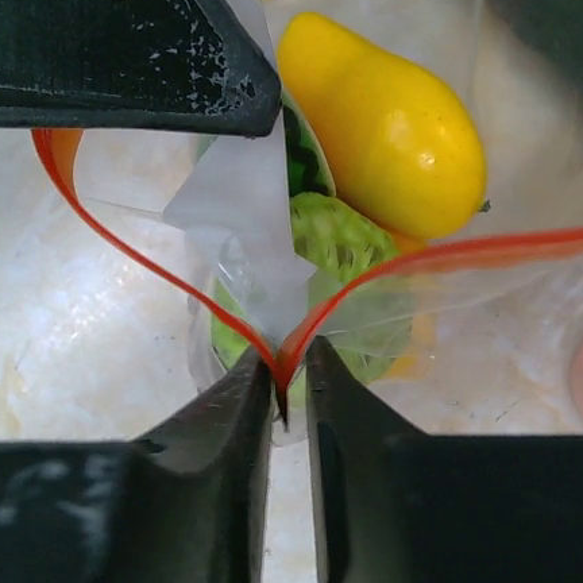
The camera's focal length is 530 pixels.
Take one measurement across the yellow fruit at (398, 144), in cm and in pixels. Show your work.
Real size ≈ 10.2 cm
Edges: (341, 25), (442, 234)
Apparent size = √((442 - 341)² + (234 - 25)²) = 232 px
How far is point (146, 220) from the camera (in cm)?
33.9
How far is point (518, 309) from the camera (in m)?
0.31
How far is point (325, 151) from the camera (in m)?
0.23
